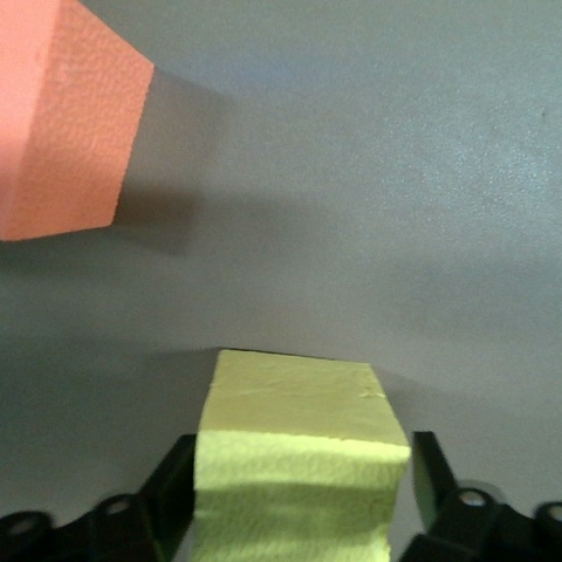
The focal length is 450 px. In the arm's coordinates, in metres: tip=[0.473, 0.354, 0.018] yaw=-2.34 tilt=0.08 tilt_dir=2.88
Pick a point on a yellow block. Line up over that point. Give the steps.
Yellow block: at (301, 451)
Where the gripper would land: (309, 447)
Offset right in the picture: about 0.000 m
Offset up in the picture: about 0.025 m
Picture right, in the arm's axes = (cos(yaw), sin(yaw)) = (cos(-2.34), sin(-2.34)) = (-0.696, -0.718)
Picture up, in the arm's axes = (-sin(yaw), cos(yaw)) = (0.718, -0.696)
Move = offset right * picture right + offset up * picture up = 0.000 * (-0.696, -0.718) + 0.025 * (0.718, -0.696) = (0.018, -0.017) m
New position = tip + move = (0.473, 0.354) + (0.018, -0.017) = (0.491, 0.337) m
Distance to move = sqrt(0.018^2 + (-0.017)^2) = 0.025 m
Lined up before the move (within 0.02 m)? 0.025 >= 0.02, so no
